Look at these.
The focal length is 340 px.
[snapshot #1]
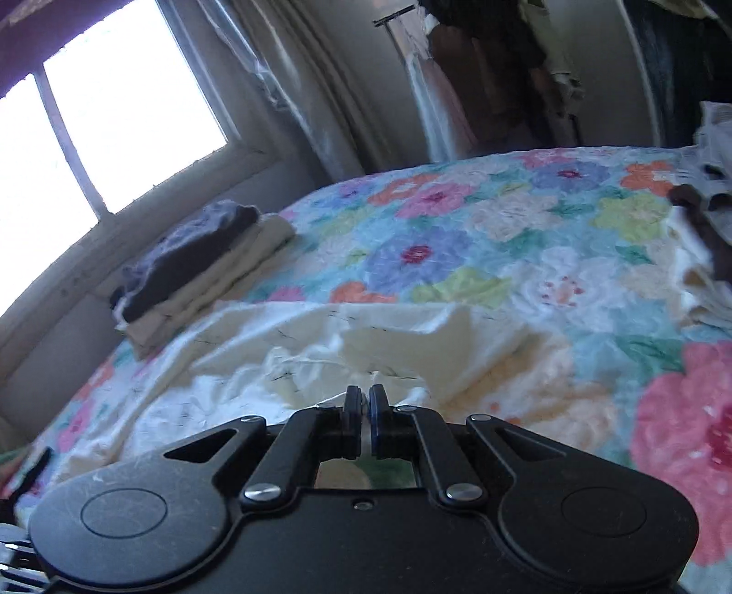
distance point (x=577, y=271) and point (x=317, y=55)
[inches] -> 56.7 inches
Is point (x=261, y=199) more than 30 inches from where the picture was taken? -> yes
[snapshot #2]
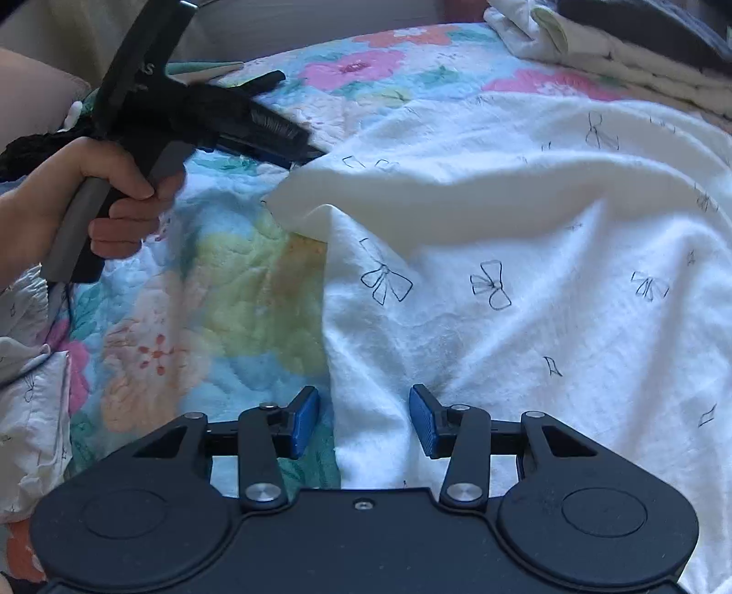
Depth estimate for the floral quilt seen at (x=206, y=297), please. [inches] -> 8.4 inches
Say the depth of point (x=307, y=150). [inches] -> 8.2 inches
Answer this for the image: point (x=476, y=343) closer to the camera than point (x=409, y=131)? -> yes
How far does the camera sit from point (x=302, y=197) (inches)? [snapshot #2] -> 8.3 inches
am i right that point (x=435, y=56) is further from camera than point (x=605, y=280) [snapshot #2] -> yes
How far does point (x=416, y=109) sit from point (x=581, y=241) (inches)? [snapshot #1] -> 47.9 inches
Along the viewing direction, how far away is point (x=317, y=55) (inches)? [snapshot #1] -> 44.8 inches
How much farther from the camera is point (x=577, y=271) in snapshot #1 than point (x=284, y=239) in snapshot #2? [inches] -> 2.3 inches
